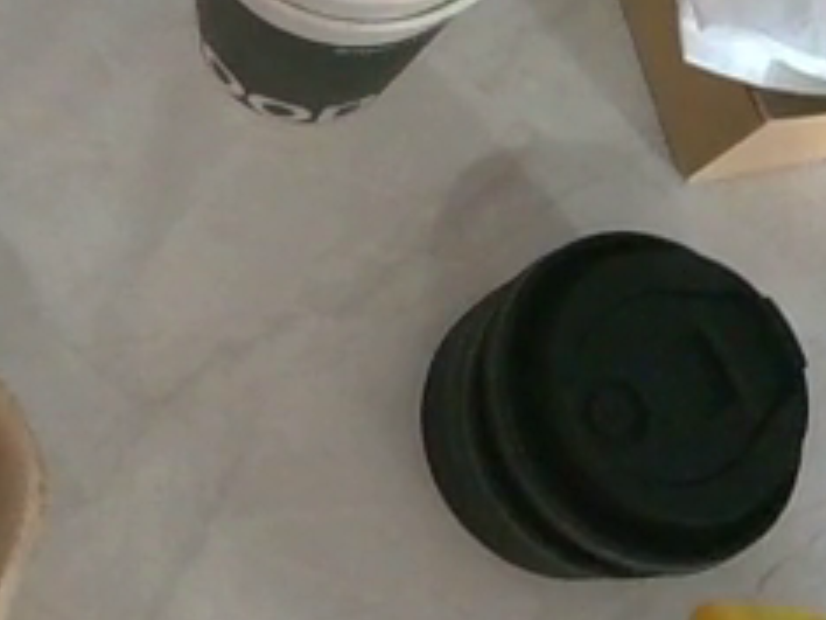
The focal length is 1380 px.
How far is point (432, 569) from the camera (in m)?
0.40
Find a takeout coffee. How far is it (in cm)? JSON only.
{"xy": [617, 404], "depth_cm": 34.3}
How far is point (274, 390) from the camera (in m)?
0.41
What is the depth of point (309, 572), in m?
0.39
